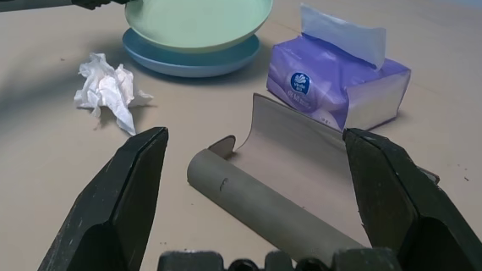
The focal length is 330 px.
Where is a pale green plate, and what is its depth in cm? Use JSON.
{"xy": [199, 6], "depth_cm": 45.5}
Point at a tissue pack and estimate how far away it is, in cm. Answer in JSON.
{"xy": [331, 85], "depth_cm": 32.0}
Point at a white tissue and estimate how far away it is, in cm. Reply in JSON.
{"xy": [364, 42], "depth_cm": 31.2}
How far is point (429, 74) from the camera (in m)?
0.482
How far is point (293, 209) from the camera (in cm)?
21.5
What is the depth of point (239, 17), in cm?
43.2
